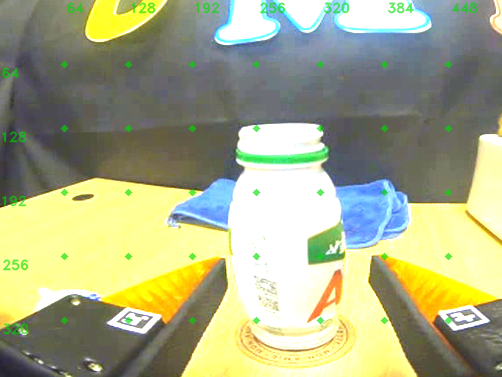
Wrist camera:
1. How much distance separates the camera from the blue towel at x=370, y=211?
37.6 cm.
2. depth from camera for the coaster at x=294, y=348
16.2 cm.
